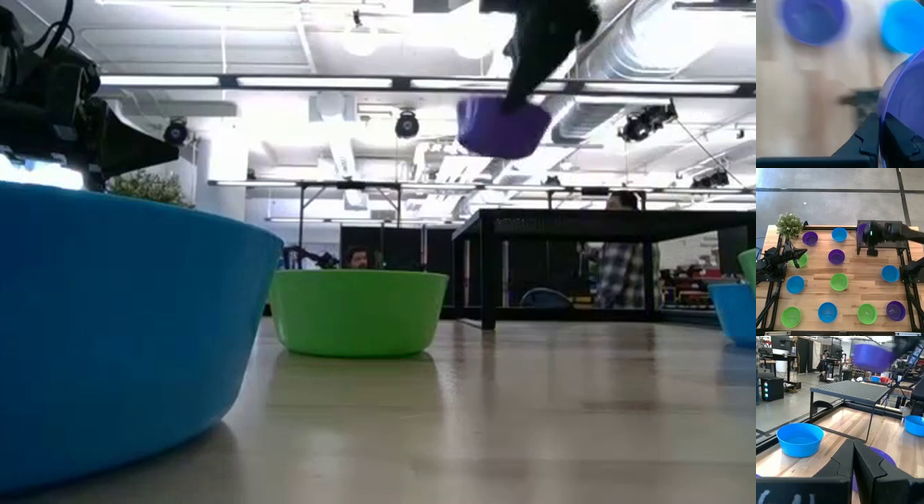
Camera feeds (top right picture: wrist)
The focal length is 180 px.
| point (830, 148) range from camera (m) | 0.33 |
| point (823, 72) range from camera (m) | 0.35 |
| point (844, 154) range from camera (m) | 0.06 |
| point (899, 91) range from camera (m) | 0.13 |
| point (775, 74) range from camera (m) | 0.33 |
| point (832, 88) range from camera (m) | 0.35 |
